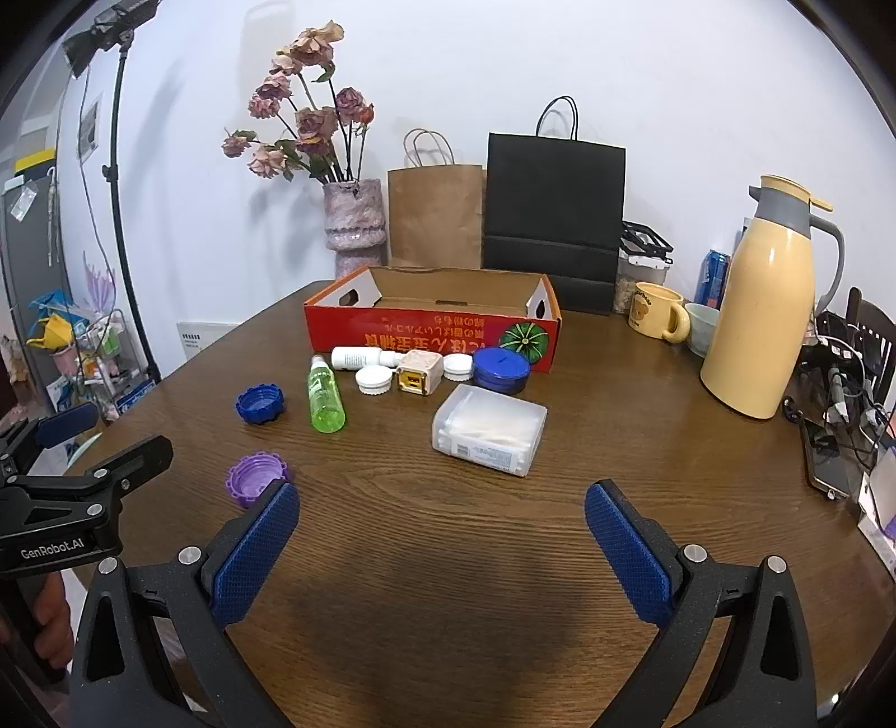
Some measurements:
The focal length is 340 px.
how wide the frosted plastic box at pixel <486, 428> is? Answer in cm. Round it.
roughly 9 cm
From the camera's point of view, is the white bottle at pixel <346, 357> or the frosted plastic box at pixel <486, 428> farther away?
the white bottle
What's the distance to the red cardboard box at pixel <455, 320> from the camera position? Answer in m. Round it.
roughly 0.40 m
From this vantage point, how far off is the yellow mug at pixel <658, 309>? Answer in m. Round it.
roughly 0.49 m
